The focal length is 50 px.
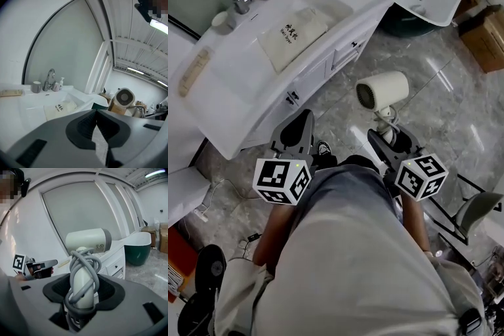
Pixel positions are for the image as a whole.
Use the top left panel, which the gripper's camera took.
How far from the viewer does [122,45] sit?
1.655m

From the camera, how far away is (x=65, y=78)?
1.013 meters

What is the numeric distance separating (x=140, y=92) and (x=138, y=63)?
107.13 inches

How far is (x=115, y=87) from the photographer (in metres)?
4.061

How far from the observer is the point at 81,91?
1682 millimetres

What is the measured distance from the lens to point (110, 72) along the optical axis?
12.715ft

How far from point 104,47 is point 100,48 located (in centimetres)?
14.0

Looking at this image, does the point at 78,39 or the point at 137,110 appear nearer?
the point at 137,110

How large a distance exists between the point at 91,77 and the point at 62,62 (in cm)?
114.0

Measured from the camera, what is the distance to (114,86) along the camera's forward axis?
4.097m

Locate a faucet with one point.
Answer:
(45, 86)

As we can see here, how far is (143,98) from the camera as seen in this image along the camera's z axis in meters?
2.710

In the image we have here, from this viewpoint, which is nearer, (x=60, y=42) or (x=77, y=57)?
(x=60, y=42)

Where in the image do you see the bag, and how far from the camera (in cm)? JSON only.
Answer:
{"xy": [60, 108], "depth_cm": 50.5}

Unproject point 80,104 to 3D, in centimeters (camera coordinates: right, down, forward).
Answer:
(-5.1, 26.0, 67.4)

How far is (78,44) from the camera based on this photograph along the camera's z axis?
0.939 metres

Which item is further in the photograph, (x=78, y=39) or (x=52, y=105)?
(x=78, y=39)

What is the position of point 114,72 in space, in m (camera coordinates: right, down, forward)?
(2.678, -1.100, 4.168)

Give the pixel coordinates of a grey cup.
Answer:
[35, 87]

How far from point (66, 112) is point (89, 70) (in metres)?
1.405
